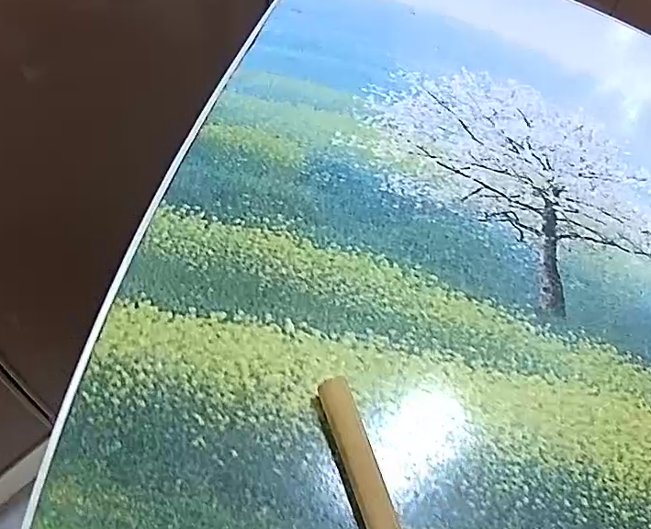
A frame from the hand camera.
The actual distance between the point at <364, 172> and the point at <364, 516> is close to 111 mm.
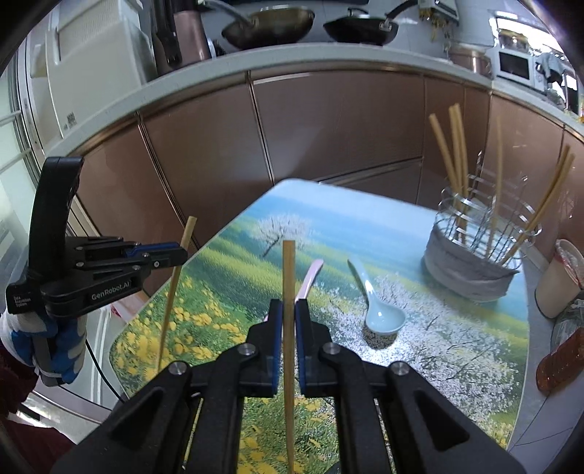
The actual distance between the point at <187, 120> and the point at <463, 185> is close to 525 mm.
